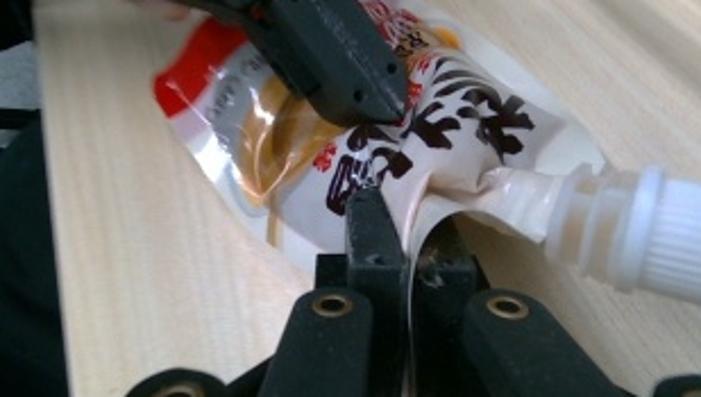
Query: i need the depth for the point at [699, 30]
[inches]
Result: 5.3
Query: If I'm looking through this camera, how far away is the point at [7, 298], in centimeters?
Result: 22.5
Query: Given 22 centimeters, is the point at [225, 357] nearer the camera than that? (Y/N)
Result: Y
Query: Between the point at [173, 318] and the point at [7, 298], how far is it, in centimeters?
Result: 13.0
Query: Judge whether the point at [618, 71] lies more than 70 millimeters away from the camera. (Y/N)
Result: Y
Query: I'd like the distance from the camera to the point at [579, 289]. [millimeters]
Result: 117
